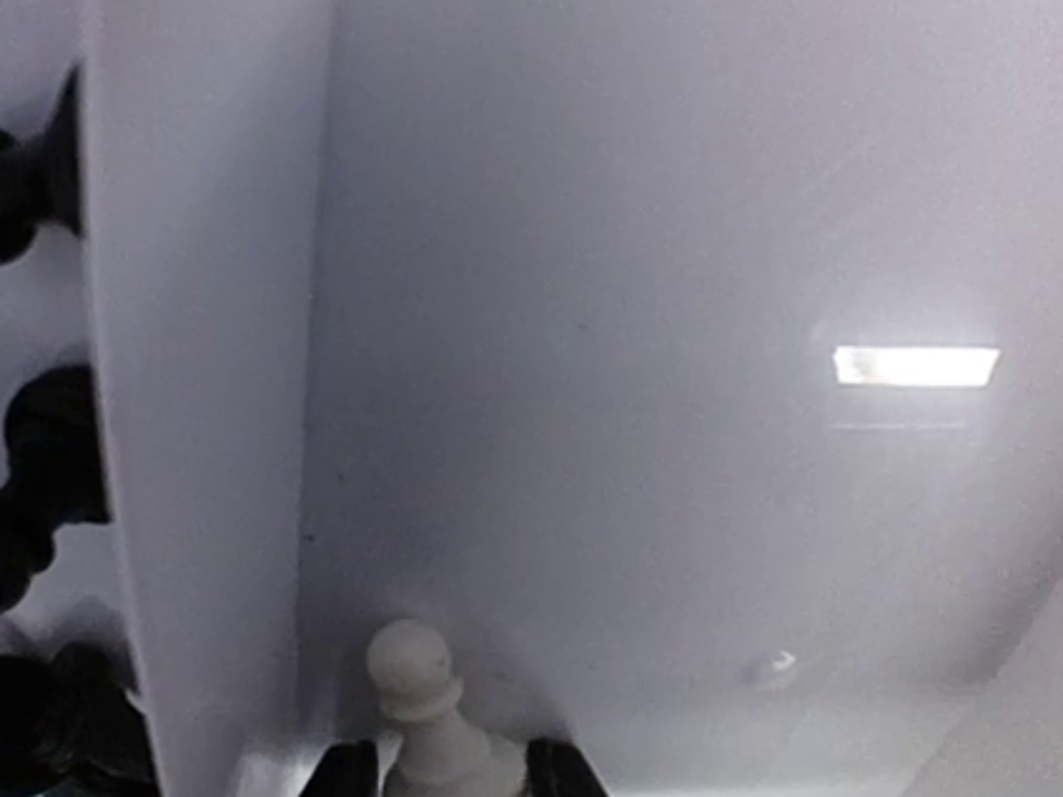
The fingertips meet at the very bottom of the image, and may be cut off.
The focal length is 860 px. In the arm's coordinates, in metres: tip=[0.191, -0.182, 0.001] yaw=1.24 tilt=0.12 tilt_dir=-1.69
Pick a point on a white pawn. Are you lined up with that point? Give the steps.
White pawn: pixel (455, 783)
Going straight down, the gripper lands at: (454, 779)
Error right in the image ≈ 0.001 m
Error up in the image ≈ 0.010 m
Image right, in the arm's axes = (cos(yaw), sin(yaw)) = (cos(1.24), sin(1.24)) = (0.325, 0.946)
Image up, in the arm's axes = (-sin(yaw), cos(yaw)) = (-0.946, 0.325)
Move = error right × image right + error up × image up = 0.001 × (0.325, 0.946) + 0.010 × (-0.946, 0.325) = (-0.009, 0.004) m
Goal = tip + move = (0.191, -0.182) + (-0.009, 0.004) = (0.182, -0.178) m
Distance to move = √((-0.009)² + 0.004²) = 0.010 m
Lined up (within 0.02 m)? 0.010 < 0.02, so yes
